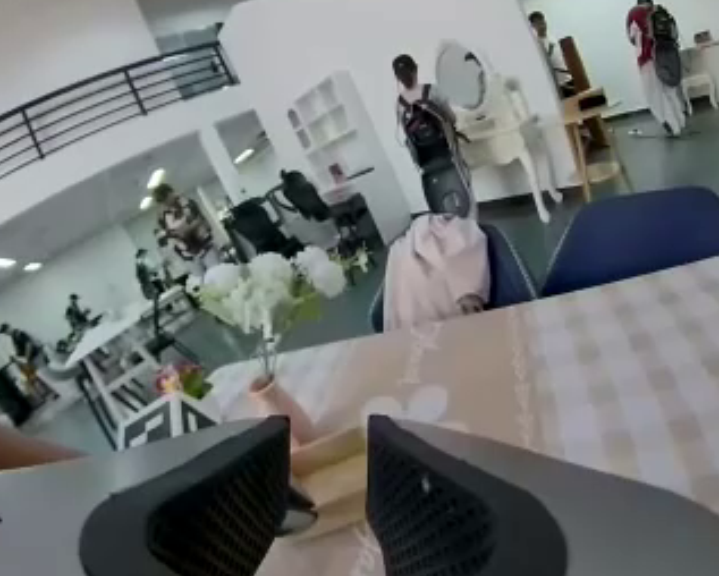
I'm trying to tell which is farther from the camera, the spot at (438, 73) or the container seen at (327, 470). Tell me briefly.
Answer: Probably the spot at (438, 73).
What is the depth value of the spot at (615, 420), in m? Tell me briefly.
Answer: Maybe 0.33 m.
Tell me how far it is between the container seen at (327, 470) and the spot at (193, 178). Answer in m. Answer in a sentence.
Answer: That's roughly 5.71 m.
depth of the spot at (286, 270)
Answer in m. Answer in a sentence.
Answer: I'd say 0.39 m.
